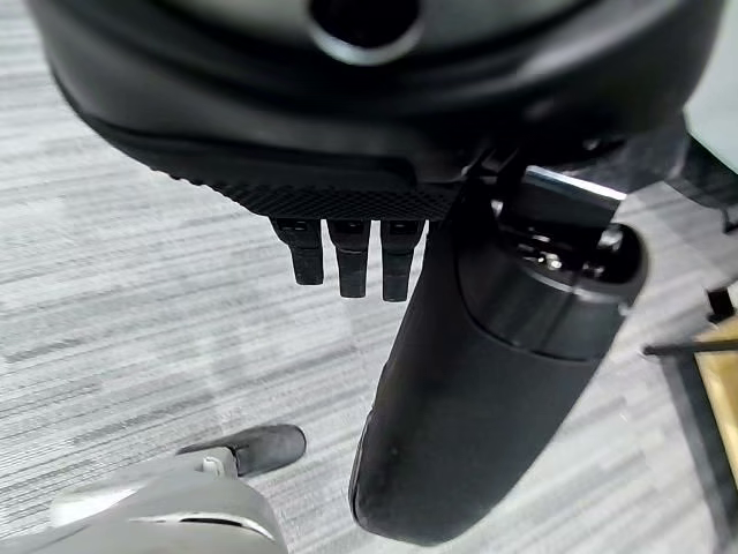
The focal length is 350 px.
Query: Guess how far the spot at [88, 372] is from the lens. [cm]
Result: It's roughly 48.8cm from the lens.
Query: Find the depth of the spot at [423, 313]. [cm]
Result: The spot at [423, 313] sits about 6.2cm away.
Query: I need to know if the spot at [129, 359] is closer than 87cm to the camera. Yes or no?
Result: Yes
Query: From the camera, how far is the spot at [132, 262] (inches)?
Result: Roughly 20.6in from the viewpoint.
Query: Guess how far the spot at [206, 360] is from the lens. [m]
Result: It's about 0.526m away.
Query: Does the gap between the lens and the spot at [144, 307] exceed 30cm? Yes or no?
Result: Yes
